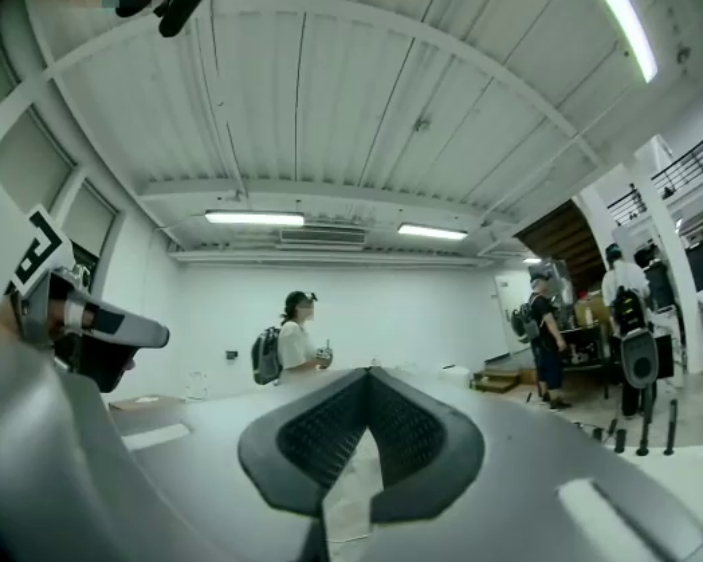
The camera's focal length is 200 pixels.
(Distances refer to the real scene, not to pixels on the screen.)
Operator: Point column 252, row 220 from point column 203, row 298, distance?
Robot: 1.76 m
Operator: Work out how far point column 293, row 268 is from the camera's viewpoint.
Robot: 3.45 m
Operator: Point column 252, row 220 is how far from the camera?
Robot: 2.26 m
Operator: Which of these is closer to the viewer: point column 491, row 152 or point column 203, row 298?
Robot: Point column 491, row 152
